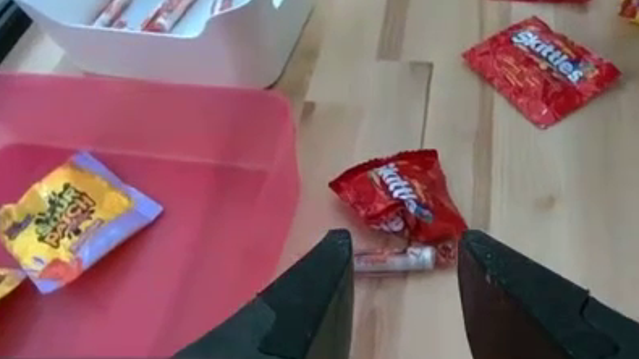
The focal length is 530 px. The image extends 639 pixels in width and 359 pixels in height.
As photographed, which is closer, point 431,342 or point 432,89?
point 431,342

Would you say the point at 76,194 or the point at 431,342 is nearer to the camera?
the point at 431,342

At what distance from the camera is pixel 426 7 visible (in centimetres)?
41.1

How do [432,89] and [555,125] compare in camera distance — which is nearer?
[555,125]

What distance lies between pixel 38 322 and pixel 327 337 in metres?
0.296

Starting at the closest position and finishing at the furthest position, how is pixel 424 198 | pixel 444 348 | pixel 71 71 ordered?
pixel 444 348 < pixel 424 198 < pixel 71 71

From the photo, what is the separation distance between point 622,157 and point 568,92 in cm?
5.6

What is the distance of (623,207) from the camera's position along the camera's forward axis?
0.289 metres

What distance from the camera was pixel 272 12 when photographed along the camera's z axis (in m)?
0.351

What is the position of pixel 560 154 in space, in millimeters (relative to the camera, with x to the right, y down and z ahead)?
(151, -16, 316)

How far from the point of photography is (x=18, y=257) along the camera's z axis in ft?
1.057

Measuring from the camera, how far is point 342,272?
3.36 inches

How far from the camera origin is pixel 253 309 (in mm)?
72

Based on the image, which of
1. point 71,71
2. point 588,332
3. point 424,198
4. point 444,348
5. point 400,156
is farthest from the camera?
point 71,71

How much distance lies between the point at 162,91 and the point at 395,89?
15.6cm

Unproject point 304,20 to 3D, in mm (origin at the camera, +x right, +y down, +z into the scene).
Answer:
(-11, -127, 416)

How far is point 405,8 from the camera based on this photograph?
41.4 centimetres

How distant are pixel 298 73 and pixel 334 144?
75 millimetres

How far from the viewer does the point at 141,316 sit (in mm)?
306

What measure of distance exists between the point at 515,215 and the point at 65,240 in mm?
267

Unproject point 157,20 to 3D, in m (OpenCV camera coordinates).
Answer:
(-0.127, -0.126, 0.420)

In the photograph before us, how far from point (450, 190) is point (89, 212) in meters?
0.222

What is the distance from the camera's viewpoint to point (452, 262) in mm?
290
